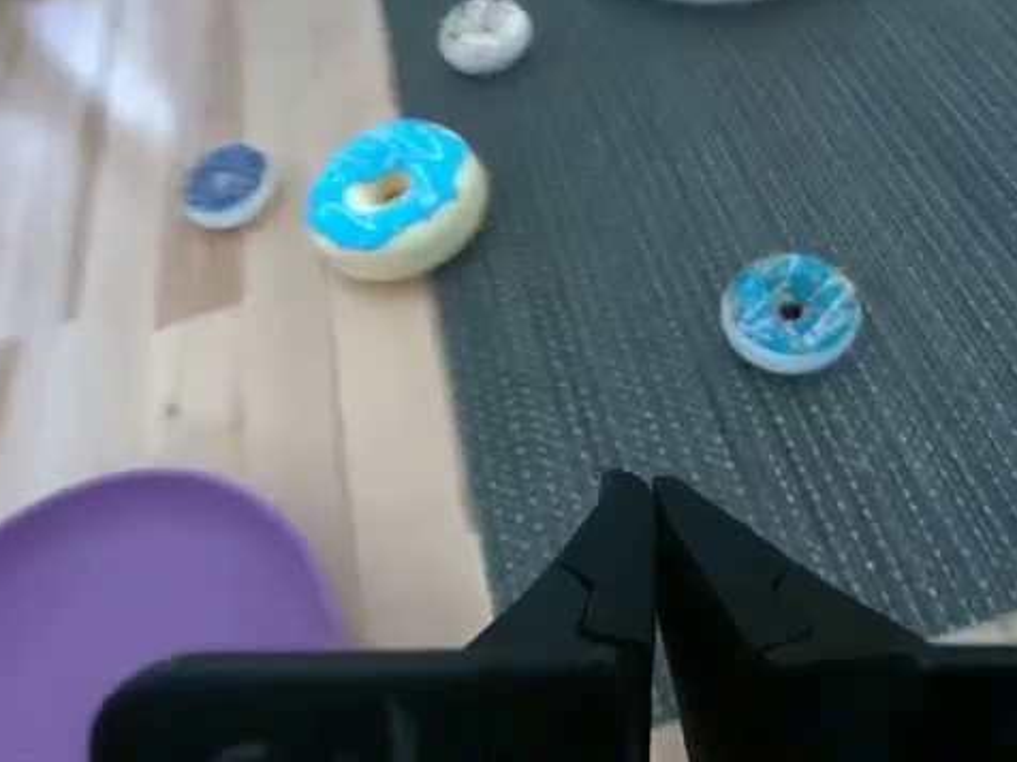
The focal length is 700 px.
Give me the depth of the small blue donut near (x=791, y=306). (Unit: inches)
9.9
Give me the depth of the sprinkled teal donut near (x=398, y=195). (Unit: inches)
11.9
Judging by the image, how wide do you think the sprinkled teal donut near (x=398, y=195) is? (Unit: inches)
3.1
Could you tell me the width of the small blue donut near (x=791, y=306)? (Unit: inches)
1.9
